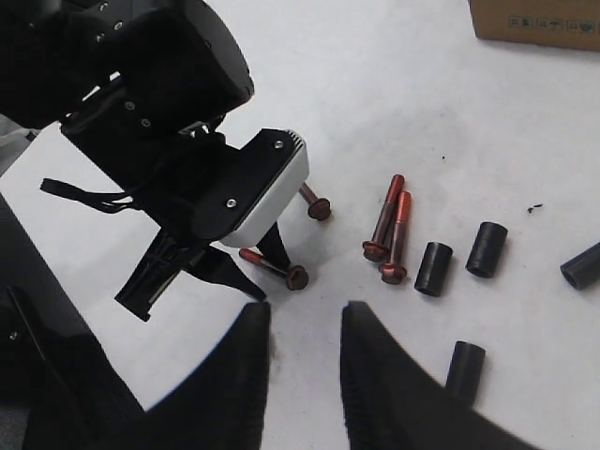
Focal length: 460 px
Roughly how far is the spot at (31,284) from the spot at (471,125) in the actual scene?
roughly 47.9 centimetres
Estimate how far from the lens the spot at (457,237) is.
roughly 32.7 centimetres
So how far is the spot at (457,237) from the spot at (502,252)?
roughly 3.1 centimetres
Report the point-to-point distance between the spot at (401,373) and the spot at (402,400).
roughly 0.9 centimetres
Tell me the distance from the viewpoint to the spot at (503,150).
roughly 34.2 centimetres
